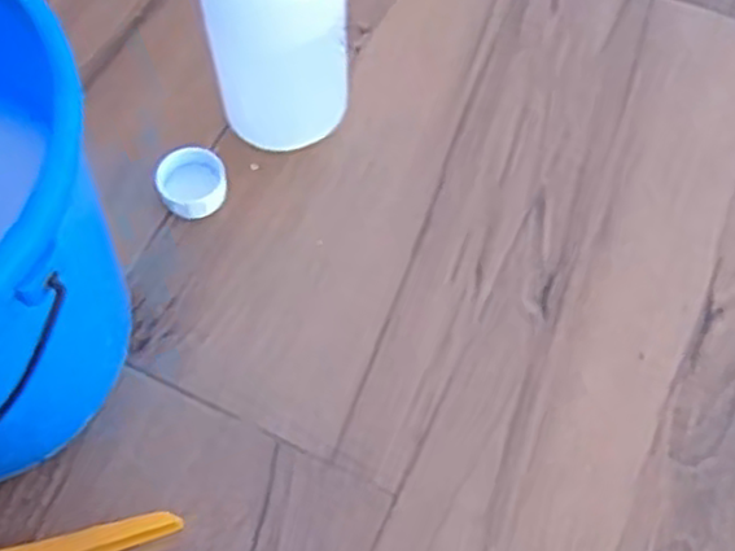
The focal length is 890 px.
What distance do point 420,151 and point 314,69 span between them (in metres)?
0.12

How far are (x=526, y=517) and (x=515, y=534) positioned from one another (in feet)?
0.04

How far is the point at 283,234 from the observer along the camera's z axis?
0.66 m

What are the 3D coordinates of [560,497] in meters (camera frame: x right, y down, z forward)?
(0.122, 0.140, 0.574)

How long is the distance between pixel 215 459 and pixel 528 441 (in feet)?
0.67

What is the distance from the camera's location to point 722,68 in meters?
0.72

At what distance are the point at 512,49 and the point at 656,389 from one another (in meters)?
0.29

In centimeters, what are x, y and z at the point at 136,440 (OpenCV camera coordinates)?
(-15.2, 10.9, 58.5)

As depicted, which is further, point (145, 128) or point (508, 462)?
point (145, 128)

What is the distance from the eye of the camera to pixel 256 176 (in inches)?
26.84

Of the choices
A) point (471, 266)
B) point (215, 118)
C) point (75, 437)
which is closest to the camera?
point (75, 437)

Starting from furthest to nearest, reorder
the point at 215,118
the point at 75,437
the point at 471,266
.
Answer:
1. the point at 215,118
2. the point at 471,266
3. the point at 75,437

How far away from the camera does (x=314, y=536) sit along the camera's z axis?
56.3 centimetres

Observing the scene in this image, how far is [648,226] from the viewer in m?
0.66

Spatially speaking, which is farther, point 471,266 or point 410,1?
point 410,1

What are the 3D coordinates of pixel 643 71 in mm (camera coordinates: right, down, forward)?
(219, -162, 720)

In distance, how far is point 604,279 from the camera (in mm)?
640

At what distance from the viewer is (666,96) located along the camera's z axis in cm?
70.7

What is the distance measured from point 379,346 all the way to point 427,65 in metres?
0.25

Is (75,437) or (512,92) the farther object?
(512,92)

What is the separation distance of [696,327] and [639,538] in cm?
15.1

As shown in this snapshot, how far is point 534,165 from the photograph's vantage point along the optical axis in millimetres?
673

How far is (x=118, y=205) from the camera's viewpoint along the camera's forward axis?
2.216ft
